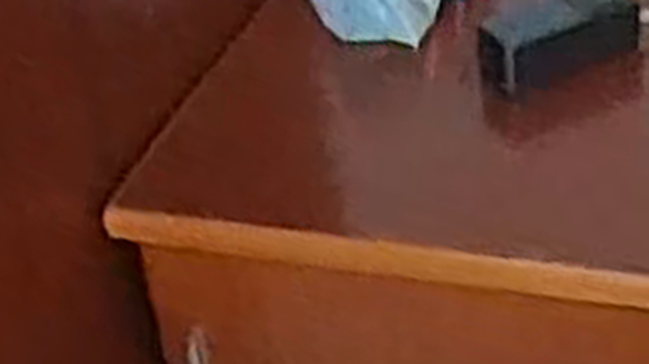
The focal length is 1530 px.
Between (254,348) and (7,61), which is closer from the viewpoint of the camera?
(7,61)

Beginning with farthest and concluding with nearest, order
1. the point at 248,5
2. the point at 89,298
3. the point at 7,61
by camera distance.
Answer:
1. the point at 248,5
2. the point at 89,298
3. the point at 7,61

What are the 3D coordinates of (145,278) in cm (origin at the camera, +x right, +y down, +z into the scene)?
(-13.4, 7.2, 117.3)

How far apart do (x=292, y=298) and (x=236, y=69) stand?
23.4 cm

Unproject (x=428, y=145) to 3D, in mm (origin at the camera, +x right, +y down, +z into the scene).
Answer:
(93, -32, 1355)

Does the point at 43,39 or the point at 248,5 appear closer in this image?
the point at 43,39

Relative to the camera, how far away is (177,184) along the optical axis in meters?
1.234

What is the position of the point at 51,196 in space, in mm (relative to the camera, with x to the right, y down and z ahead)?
(-195, 10, 1116)

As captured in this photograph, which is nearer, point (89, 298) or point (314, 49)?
point (89, 298)

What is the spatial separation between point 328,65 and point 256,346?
32.2cm

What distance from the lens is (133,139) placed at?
1.169 m

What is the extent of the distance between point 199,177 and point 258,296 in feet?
0.475

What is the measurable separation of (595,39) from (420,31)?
0.142 m

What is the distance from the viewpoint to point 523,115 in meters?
1.237

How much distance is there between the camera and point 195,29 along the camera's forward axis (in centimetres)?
122.8

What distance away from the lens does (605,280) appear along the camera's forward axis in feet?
3.294

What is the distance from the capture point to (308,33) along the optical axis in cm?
138.4

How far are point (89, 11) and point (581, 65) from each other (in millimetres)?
394

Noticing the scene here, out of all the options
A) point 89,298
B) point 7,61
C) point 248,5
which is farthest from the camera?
point 248,5

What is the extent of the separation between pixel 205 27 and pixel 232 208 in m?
0.163

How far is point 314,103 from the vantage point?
1417 millimetres

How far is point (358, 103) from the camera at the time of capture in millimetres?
1409

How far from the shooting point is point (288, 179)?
139.8cm
